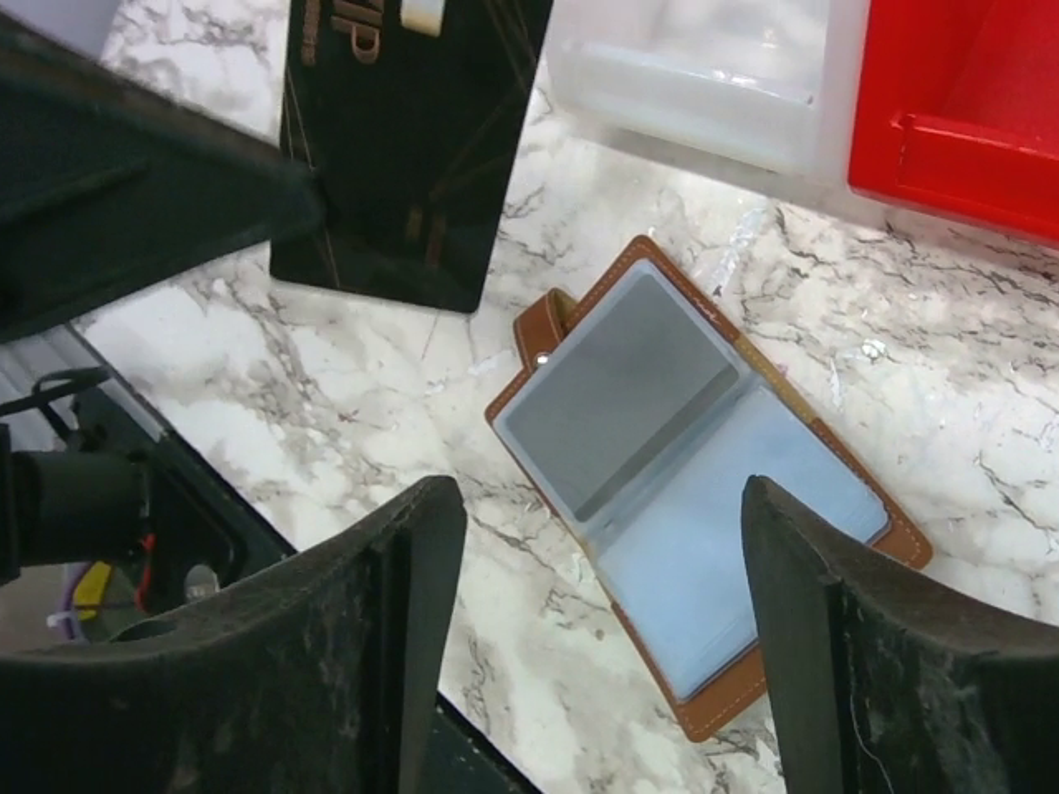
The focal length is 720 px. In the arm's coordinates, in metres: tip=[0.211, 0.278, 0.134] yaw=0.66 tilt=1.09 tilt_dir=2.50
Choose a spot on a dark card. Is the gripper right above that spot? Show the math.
Dark card: at (401, 149)
Going straight down, the gripper lands at: (769, 498)
Gap right in the picture ~ -0.046 m
Gap up in the picture ~ 0.081 m
Picture right, in the arm's axes = (cos(yaw), sin(yaw)) = (cos(0.66), sin(0.66)) = (0.790, 0.613)
Picture up, in the arm's axes = (-sin(yaw), cos(yaw)) = (-0.613, 0.790)
Move = gap right * picture right + gap up * picture up = -0.046 * (0.790, 0.613) + 0.081 * (-0.613, 0.790) = (-0.086, 0.036) m
New position = tip + move = (0.211, 0.278) + (-0.086, 0.036) = (0.125, 0.314) m
Length of the move = sqrt((-0.086)**2 + 0.036**2) = 0.093 m
Lined up (within 0.02 m)? 0.093 >= 0.02, so no
